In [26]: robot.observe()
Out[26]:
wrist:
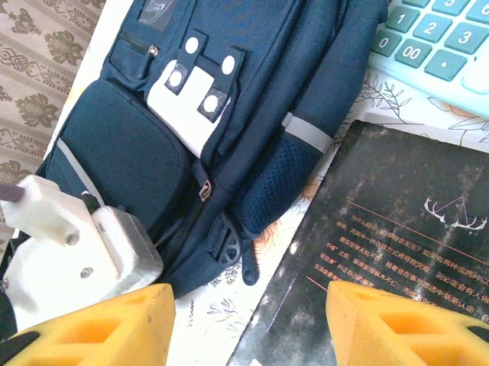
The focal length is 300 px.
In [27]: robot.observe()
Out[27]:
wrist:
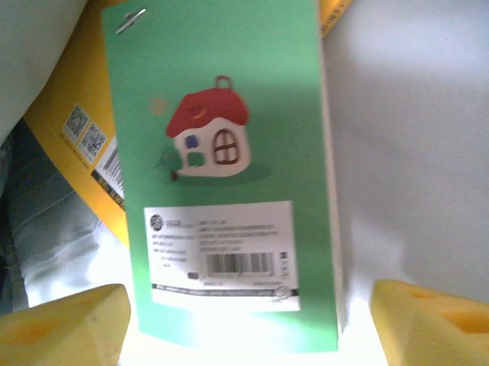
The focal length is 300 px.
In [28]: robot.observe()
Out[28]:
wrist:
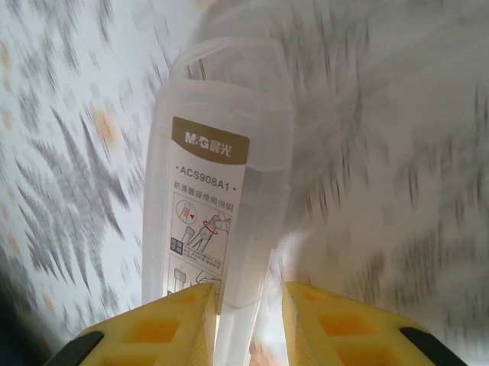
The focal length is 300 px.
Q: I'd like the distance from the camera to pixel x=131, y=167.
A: 13.1 cm
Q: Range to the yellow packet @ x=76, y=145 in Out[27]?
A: 16.3 cm
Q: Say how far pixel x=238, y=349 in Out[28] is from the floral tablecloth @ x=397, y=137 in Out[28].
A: 9.2 cm
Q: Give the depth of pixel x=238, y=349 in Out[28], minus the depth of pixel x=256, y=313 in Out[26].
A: -8.6 cm
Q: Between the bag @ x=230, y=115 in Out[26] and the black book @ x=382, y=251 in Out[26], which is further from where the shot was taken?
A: the bag
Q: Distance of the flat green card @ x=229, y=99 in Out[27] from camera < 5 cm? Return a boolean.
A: false
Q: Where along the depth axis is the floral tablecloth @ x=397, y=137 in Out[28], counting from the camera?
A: 7.1 cm
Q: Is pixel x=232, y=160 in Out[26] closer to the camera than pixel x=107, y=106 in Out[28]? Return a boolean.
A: false
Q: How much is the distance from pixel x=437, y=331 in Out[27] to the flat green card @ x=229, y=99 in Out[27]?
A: 9.1 cm
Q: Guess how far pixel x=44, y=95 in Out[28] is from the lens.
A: 15.7 cm
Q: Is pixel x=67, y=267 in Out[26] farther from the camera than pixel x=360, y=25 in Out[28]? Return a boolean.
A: true
